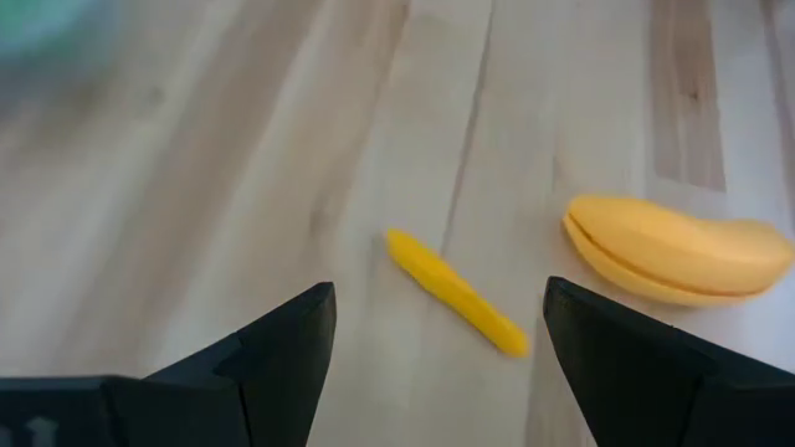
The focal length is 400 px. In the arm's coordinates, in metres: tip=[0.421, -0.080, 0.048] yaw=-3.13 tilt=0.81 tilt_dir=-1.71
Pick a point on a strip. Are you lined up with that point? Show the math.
Strip: pixel (454, 294)
Where the gripper would land if lowered vertically: (408, 333)
Gap right in the picture ≈ 0.016 m
Gap up in the picture ≈ 0.013 m
Picture right, in the arm's axes = (cos(yaw), sin(yaw)) = (cos(-3.13), sin(-3.13)) = (-1.000, -0.012)
Picture up, in the arm's axes = (-sin(yaw), cos(yaw)) = (0.012, -1.000)
Move = gap right × picture right + gap up × picture up = 0.016 × (-1.000, -0.012) + 0.013 × (0.012, -1.000) = (-0.016, -0.013) m
Target = tip + move = (0.421, -0.080) + (-0.016, -0.013) = (0.405, -0.093) m
Length of the move = √((-0.016)² + (-0.013)²) = 0.021 m
Lined up (within 0.02 m)? 0.021 ≥ 0.02, so no
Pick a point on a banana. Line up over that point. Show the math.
Banana: pixel (678, 246)
Where the gripper would land if lowered vertically: (408, 333)
Gap right in the picture ≈ 0.095 m
Gap up in the picture ≈ 0.027 m
Picture right, in the arm's axes = (cos(yaw), sin(yaw)) = (cos(-3.13), sin(-3.13)) = (-1.000, -0.012)
Picture up, in the arm's axes = (-sin(yaw), cos(yaw)) = (0.012, -1.000)
Move = gap right × picture right + gap up × picture up = 0.095 × (-1.000, -0.012) + 0.027 × (0.012, -1.000) = (-0.095, -0.028) m
Target = tip + move = (0.421, -0.080) + (-0.095, -0.028) = (0.326, -0.108) m
Length of the move = √((-0.095)² + (-0.028)²) = 0.099 m
Lined up before moving (within 0.02 m)? 0.099 ≥ 0.02, so no
